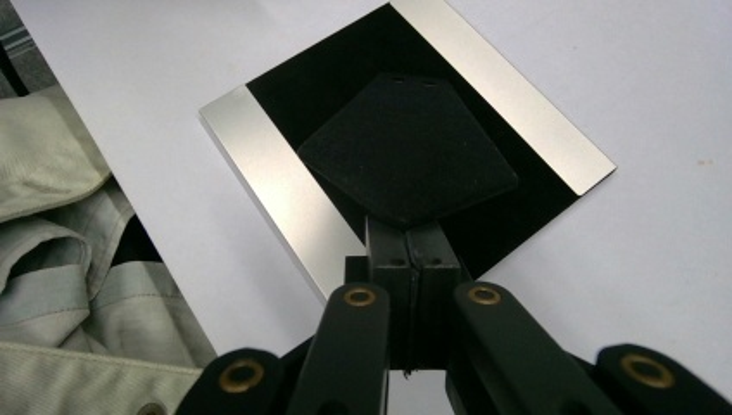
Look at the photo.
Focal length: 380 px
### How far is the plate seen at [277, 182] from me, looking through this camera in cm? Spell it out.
Twenty centimetres.

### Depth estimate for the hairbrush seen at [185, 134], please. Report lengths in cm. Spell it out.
Not visible.

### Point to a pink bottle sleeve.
No pink bottle sleeve in this image.

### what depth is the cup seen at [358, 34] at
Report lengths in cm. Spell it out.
No cup in view.

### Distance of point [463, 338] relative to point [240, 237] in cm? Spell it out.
Fifteen centimetres.

